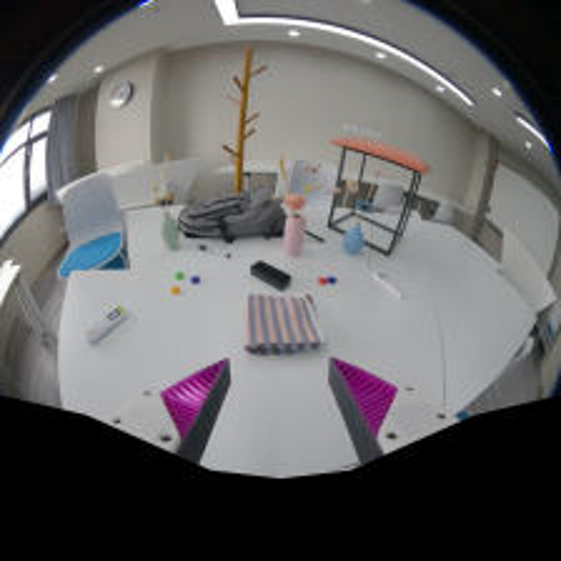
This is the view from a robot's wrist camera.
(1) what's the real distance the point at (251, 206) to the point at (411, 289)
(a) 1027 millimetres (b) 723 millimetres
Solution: b
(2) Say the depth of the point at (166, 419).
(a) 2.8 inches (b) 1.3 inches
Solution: a
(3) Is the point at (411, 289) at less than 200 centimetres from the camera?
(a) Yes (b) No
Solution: a
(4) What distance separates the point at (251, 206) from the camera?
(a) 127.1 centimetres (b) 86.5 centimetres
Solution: b
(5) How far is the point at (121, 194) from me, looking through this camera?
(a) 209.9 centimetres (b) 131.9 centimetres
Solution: b
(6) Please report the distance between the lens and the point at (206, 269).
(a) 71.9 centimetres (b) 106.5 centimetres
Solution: a
